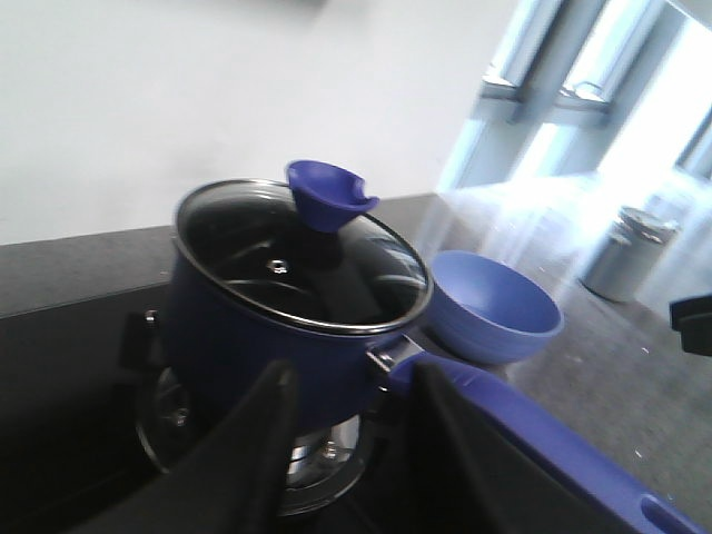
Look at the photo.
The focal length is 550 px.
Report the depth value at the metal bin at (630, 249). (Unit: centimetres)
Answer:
78.2 centimetres
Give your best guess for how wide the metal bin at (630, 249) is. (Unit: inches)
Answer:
2.8 inches
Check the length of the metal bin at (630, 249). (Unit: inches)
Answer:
5.6 inches
